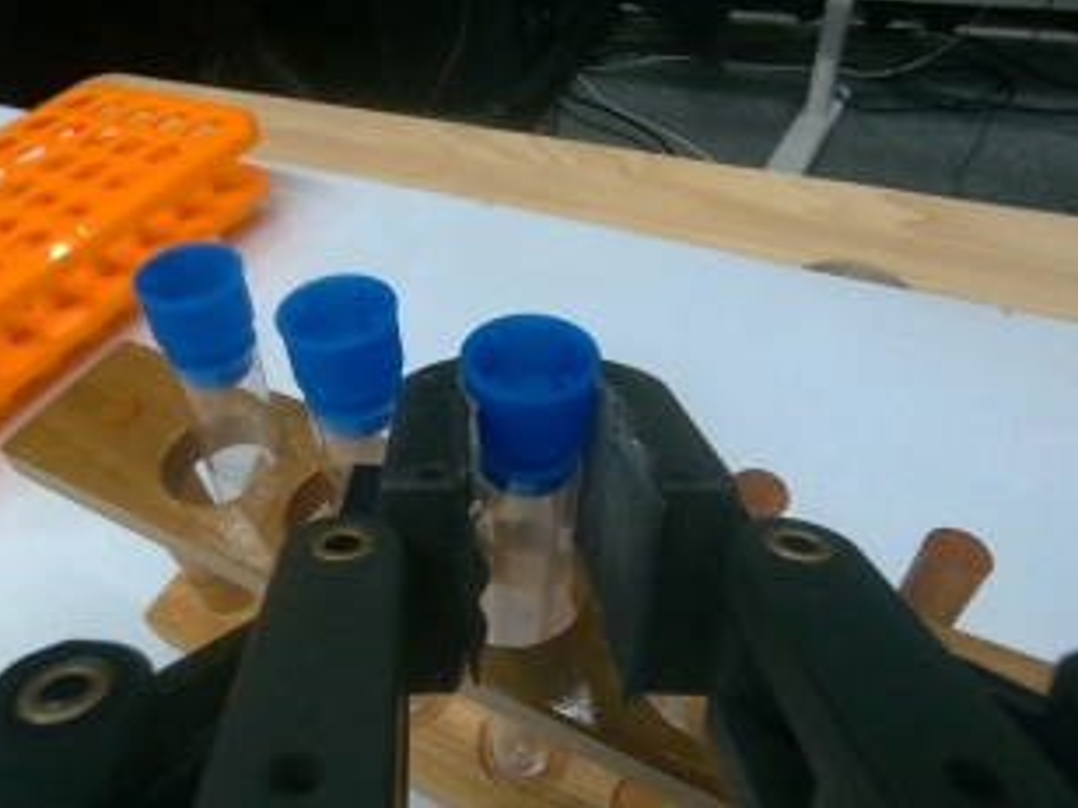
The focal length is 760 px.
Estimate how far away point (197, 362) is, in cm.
11.6
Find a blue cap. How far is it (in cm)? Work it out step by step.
Location: (334, 316)
Edge pixels: (339, 278), (339, 435)
Apparent size = 435 - 278 = 157 px
True size ~ 1.9 cm
Distance from the camera = focal length * true size / apparent size = 760 * 1.9 / 157 = 9.2 cm
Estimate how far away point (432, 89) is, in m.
1.500
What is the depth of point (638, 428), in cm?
7.8
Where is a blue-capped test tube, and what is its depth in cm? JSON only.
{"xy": [190, 292], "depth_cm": 11.5}
